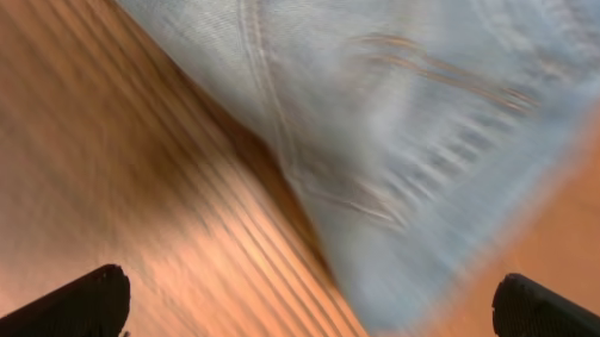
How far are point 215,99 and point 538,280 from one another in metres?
0.27

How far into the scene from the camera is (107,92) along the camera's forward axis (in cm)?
14.3

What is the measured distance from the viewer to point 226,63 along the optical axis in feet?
0.50

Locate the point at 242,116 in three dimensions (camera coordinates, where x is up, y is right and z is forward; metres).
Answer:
(0.022, -0.024, 0.163)

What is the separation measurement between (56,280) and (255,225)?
0.257 ft

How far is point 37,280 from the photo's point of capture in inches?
5.76

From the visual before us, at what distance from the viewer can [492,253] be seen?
10.03 inches

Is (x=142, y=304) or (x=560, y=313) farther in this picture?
(x=142, y=304)

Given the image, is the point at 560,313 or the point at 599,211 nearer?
the point at 560,313

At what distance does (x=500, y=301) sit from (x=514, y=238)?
19.7 centimetres

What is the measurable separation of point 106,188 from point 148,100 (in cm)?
3.7

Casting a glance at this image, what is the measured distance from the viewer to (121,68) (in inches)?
5.63

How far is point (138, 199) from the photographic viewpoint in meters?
0.15

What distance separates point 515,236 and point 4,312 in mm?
281

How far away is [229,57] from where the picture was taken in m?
0.15

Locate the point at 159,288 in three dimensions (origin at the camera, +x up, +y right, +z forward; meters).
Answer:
(-0.050, -0.059, 0.165)

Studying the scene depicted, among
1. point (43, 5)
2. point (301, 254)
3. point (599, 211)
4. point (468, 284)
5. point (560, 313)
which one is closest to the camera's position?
point (560, 313)

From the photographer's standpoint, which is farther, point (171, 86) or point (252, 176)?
point (252, 176)

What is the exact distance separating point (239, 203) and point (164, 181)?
3.3 cm

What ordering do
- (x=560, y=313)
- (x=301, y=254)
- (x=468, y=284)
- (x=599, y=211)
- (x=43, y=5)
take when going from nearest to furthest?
(x=560, y=313)
(x=43, y=5)
(x=301, y=254)
(x=468, y=284)
(x=599, y=211)

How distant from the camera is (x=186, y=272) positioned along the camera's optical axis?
0.17m

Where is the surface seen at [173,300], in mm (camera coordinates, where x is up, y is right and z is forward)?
(-56, -54, 169)

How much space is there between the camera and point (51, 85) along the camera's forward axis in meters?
0.14
